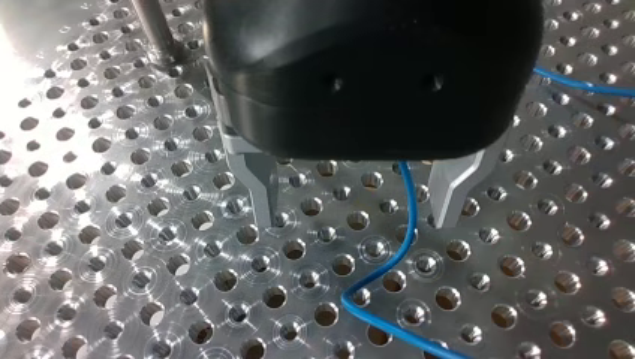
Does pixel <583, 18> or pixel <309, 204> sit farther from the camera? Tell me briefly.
For pixel <583, 18> versus pixel <309, 204>, the deeper object is pixel <583, 18>.
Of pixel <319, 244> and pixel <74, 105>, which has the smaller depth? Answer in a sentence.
Of pixel <319, 244> and pixel <74, 105>, nearest the camera position is pixel <319, 244>.
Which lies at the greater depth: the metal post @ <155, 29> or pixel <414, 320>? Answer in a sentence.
Of the metal post @ <155, 29> and pixel <414, 320>, the one sitting further away is the metal post @ <155, 29>.
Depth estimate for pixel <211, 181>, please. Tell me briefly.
From the lens, pixel <211, 181> is about 196 millimetres away.
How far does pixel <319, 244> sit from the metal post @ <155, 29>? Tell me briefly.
From the metal post @ <155, 29> to pixel <319, 244> it is 130 millimetres.
